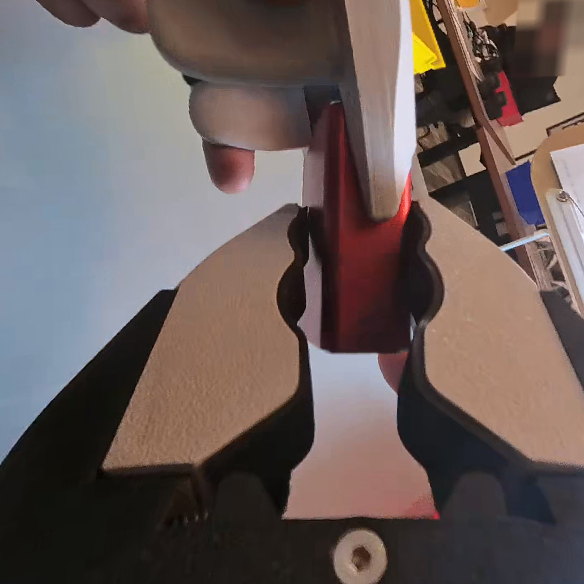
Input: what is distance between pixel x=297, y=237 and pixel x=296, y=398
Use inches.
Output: 2.0 in
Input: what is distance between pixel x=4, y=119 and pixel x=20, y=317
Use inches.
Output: 2.8 in
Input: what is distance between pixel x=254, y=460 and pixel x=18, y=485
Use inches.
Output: 1.2 in
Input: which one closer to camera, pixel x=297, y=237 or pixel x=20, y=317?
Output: Pixel x=297, y=237
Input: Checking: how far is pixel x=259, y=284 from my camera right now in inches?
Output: 3.9 in
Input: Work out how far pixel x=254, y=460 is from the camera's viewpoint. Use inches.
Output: 2.9 in
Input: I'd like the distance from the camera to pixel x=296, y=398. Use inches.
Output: 2.9 in
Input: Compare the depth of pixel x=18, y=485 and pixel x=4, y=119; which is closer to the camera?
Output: Pixel x=18, y=485
